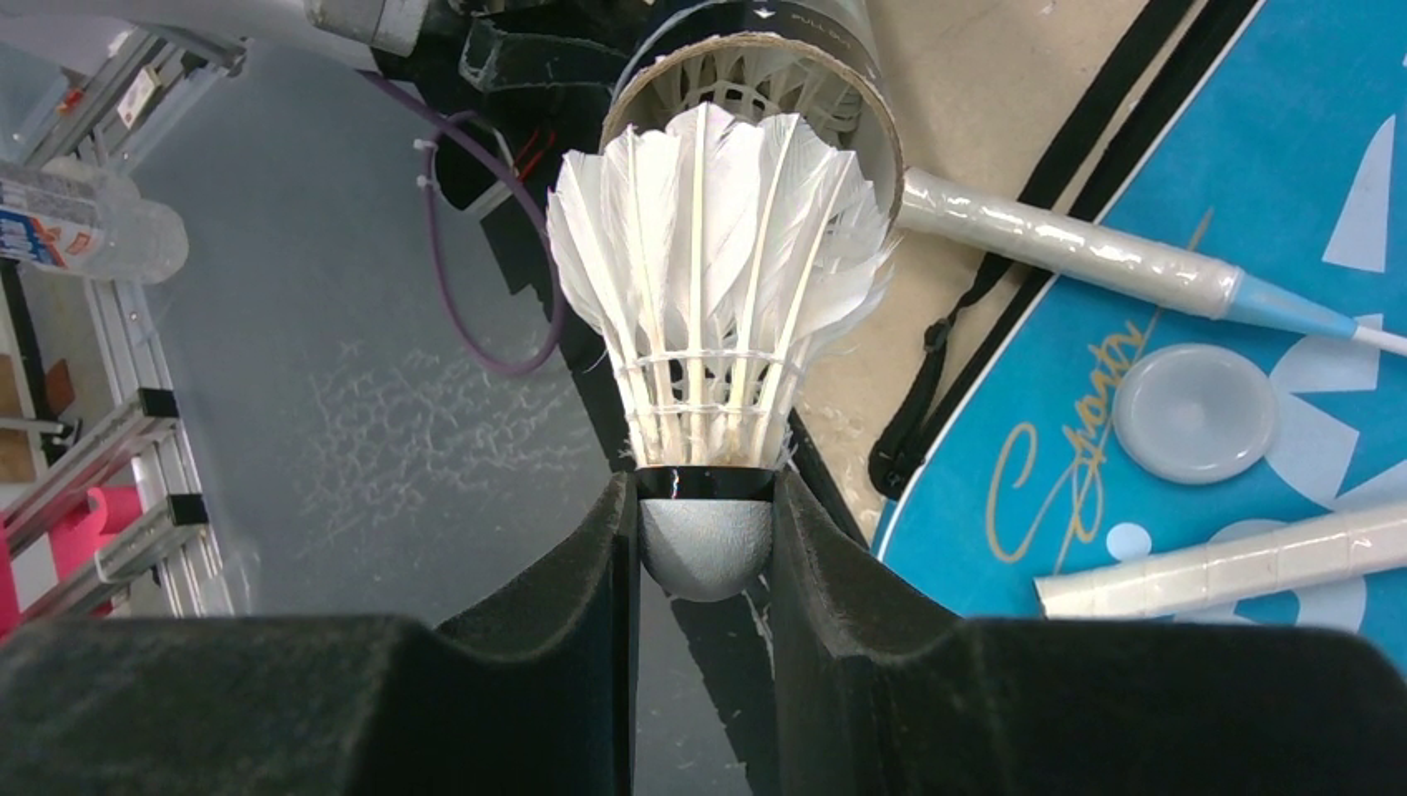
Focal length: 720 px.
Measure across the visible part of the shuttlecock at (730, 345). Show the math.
Real size ≈ 5.1 cm
Endpoints: (616, 379), (877, 302)
Size in pixels = √((877 - 616)² + (379 - 302)²) = 272 px
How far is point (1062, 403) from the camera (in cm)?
35.7
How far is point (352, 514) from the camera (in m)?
0.561
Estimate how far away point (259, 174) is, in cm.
63.2
